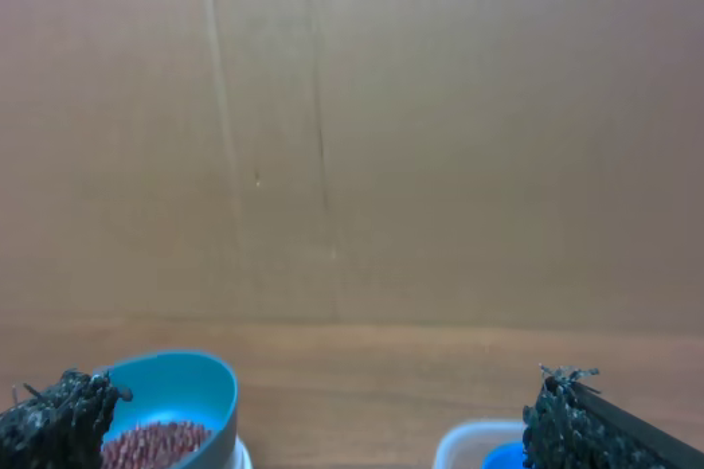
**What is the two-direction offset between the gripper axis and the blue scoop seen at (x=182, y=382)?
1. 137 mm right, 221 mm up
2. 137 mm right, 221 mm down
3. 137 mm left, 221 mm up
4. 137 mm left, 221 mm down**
4. 137 mm left, 221 mm down

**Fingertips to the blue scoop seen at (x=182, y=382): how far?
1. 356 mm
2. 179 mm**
1. 356 mm

